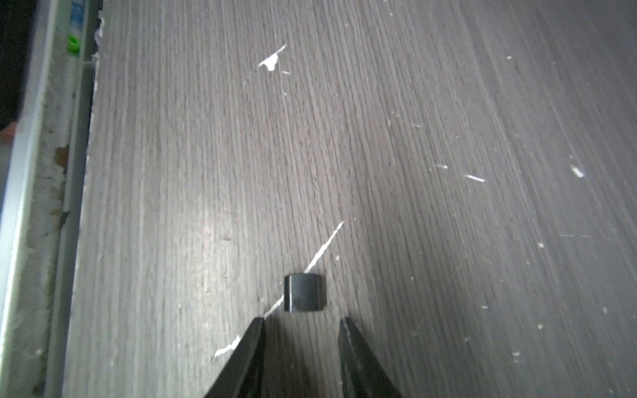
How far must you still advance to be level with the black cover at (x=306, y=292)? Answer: Around 7mm
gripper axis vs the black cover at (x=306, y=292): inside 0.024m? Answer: Yep
